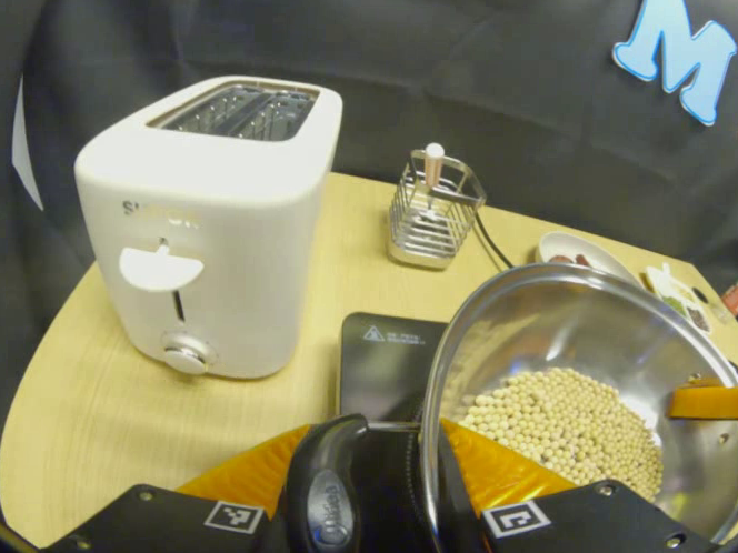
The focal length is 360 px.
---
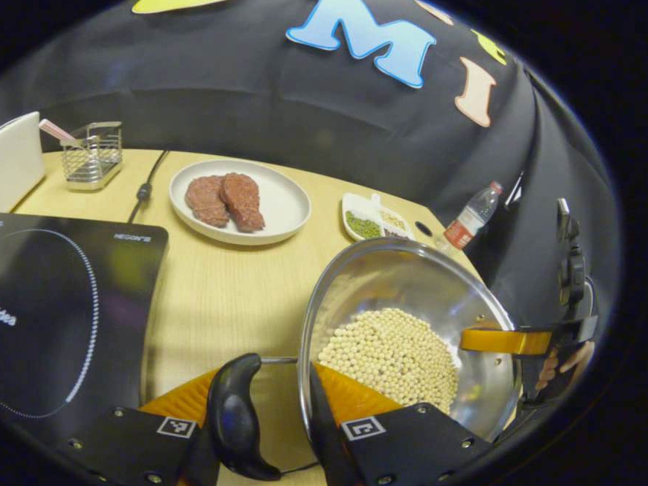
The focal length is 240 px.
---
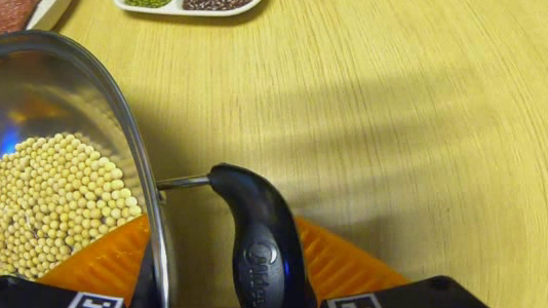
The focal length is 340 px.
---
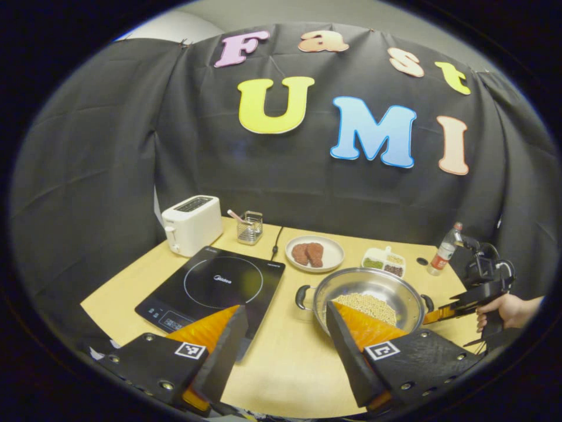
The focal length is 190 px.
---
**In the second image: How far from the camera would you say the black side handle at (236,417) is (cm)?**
6.6

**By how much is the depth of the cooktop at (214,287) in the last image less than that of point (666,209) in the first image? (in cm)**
19.6

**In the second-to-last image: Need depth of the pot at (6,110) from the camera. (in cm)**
17.4

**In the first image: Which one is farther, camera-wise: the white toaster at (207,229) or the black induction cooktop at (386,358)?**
black induction cooktop

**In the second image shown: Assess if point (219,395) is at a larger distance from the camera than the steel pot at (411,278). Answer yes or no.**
no

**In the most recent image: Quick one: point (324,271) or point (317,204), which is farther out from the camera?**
point (317,204)

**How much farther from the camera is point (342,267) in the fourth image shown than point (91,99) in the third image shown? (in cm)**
44.7

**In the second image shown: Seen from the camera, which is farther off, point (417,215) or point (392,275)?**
point (417,215)

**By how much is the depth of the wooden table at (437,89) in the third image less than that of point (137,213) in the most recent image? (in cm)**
59.0

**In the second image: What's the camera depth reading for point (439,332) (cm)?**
26.0

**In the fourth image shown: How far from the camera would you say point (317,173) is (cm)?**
76.9

